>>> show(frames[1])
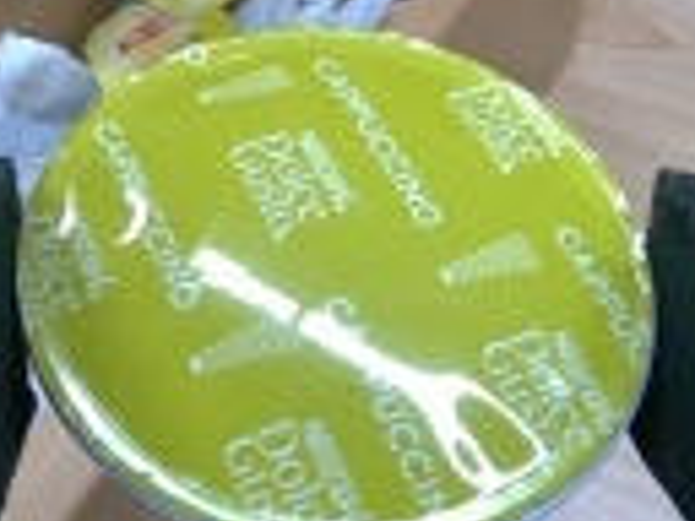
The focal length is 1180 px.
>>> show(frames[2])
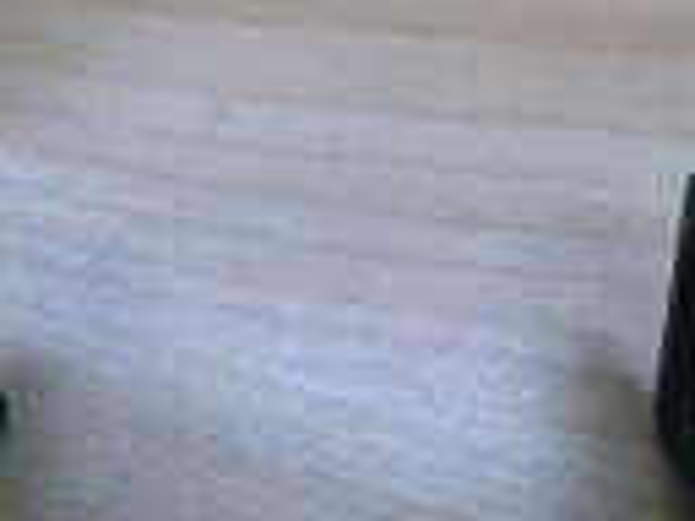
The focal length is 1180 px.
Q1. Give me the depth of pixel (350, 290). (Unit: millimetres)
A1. ~114 millimeters

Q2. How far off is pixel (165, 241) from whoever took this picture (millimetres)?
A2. ~114 millimeters

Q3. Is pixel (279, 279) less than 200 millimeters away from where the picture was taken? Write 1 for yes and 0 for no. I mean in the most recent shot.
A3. 1

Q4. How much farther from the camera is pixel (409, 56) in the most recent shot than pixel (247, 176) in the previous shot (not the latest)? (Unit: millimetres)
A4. 35 millimeters

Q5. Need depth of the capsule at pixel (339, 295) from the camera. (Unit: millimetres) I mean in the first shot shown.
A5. ~87 millimeters

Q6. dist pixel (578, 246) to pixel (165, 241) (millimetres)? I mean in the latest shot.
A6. ~41 millimeters

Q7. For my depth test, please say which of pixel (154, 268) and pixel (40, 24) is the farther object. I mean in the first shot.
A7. Pixel (40, 24)

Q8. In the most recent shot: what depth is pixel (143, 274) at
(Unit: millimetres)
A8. ~113 millimeters

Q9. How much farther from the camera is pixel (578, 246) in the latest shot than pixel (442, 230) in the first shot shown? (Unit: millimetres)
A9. 28 millimeters

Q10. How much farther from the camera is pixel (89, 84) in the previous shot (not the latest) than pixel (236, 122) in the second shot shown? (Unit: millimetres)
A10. 98 millimeters

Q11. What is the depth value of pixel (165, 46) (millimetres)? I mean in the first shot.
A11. ~225 millimeters

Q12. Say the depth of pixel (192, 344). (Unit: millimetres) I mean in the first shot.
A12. ~84 millimeters

